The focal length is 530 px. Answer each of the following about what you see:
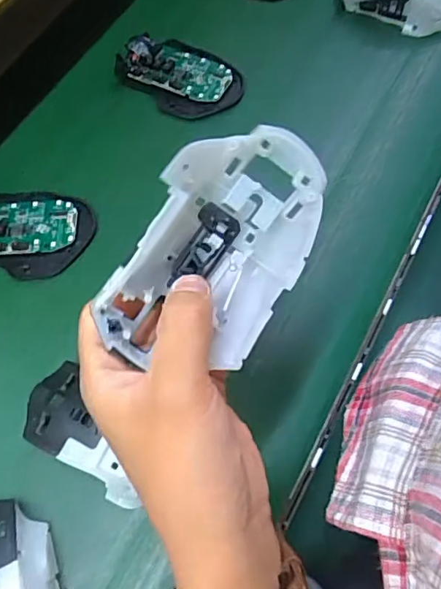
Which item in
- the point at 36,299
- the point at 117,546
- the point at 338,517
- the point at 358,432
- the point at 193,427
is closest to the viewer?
the point at 193,427

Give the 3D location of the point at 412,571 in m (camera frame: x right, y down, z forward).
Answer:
(0.071, 0.102, 0.203)

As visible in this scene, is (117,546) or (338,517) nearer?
(338,517)

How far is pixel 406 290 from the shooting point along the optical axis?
1.266 feet

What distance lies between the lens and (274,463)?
34.7cm

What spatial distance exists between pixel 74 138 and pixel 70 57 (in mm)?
146

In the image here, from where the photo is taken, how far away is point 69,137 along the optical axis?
0.434 m

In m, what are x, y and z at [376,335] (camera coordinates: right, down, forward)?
(0.109, 0.028, 0.370)

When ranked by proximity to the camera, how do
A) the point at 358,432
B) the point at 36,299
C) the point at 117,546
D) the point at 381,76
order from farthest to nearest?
the point at 381,76, the point at 36,299, the point at 117,546, the point at 358,432

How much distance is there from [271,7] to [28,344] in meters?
0.382

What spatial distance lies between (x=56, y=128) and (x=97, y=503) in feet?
0.960

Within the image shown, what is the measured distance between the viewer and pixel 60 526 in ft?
1.085

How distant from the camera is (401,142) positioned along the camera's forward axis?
43.2 cm

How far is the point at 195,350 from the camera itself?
0.198 metres

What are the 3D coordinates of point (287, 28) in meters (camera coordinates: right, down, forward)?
(0.063, -0.249, 0.477)

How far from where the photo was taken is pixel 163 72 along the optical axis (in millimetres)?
452

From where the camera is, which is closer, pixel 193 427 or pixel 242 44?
pixel 193 427

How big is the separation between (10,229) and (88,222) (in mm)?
60

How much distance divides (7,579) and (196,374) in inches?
7.44

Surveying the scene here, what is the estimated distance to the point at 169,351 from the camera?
19.8cm

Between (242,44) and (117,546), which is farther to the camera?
(242,44)

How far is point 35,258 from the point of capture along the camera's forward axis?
0.398m

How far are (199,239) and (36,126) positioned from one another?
0.274m
